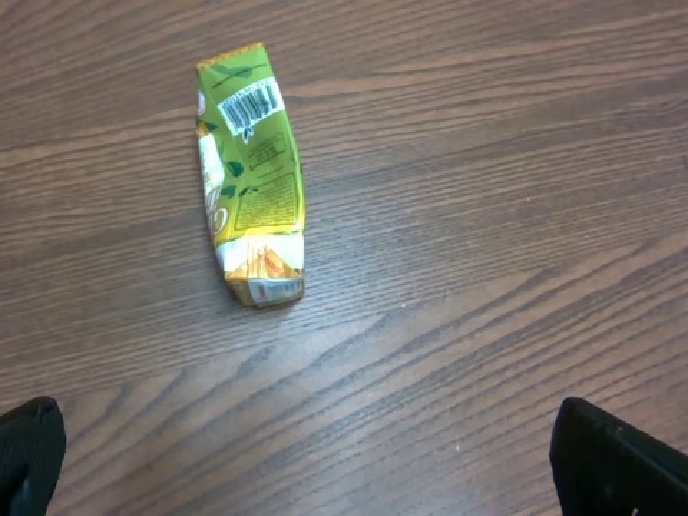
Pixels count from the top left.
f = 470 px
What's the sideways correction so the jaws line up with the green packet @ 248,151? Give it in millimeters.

Just about 26 mm left.

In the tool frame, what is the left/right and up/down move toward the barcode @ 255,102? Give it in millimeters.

Move 22 mm left and 39 mm up.

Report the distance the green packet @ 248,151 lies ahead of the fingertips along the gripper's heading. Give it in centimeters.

The green packet @ 248,151 is 16.8 cm ahead.

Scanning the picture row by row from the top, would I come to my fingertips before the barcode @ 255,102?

No.

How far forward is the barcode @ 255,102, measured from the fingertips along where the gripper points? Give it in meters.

The barcode @ 255,102: 0.179 m.

